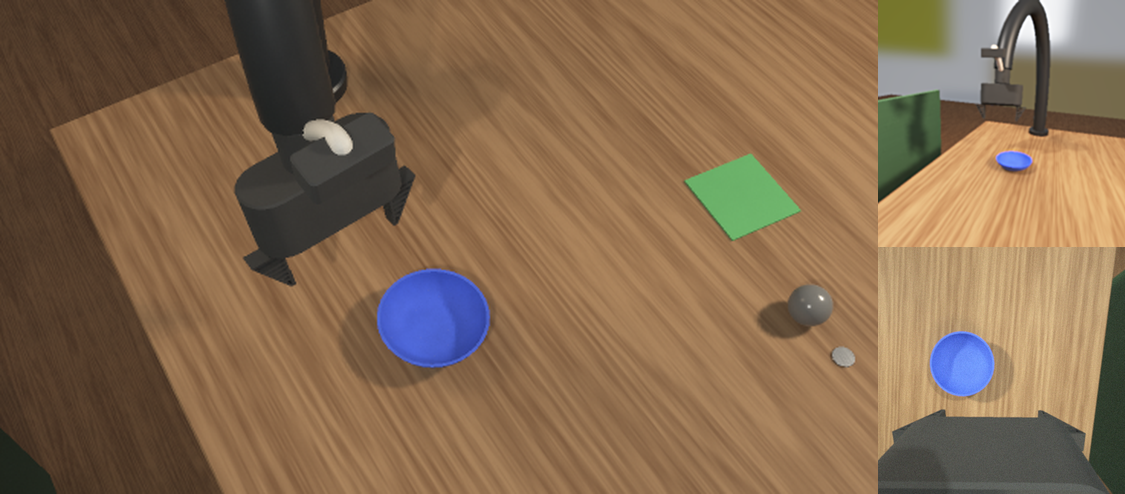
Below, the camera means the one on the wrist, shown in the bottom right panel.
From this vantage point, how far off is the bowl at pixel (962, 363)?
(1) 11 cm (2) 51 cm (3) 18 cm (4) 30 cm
4
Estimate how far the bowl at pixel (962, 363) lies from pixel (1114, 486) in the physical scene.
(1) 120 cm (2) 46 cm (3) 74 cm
3
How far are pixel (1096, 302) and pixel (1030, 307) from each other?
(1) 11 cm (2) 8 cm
1
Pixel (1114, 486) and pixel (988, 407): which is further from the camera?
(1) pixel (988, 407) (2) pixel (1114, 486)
2
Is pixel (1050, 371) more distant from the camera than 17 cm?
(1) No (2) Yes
2
